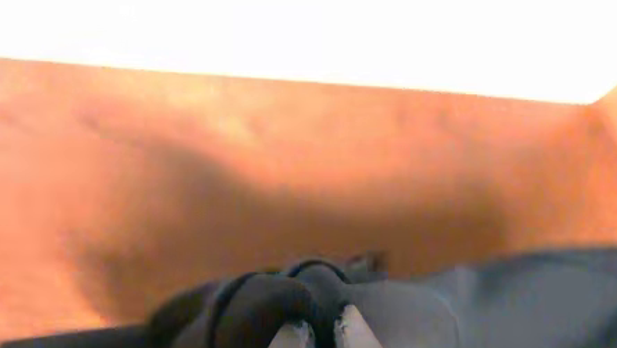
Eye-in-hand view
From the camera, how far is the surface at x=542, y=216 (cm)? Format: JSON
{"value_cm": 72.0}
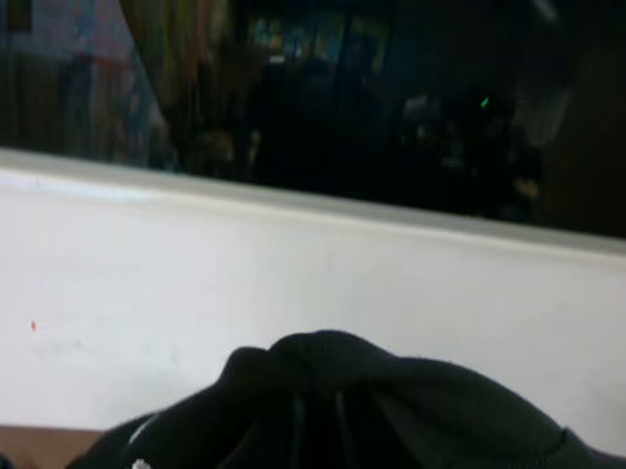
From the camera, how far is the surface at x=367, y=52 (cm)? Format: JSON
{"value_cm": 59.0}
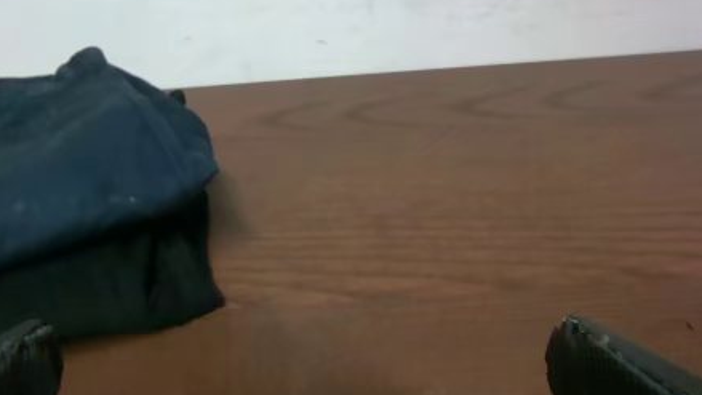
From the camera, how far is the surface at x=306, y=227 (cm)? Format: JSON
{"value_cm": 38.7}
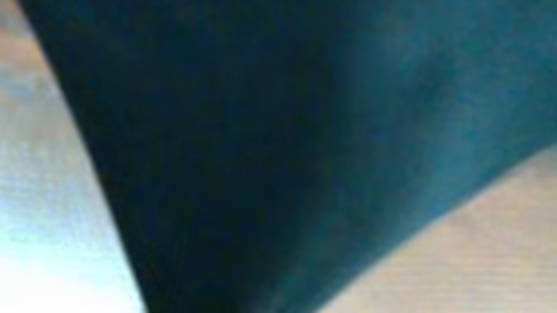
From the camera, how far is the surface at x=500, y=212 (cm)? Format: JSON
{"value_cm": 30.5}
